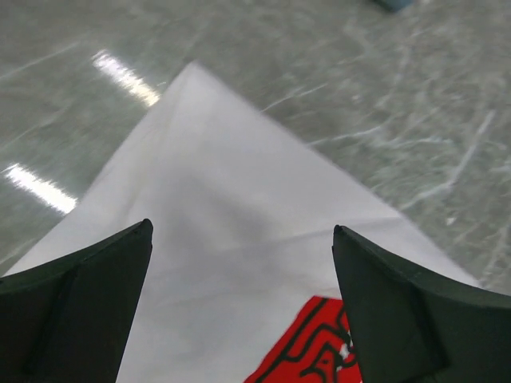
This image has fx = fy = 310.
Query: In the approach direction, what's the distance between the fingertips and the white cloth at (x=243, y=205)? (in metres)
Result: 0.079 m.
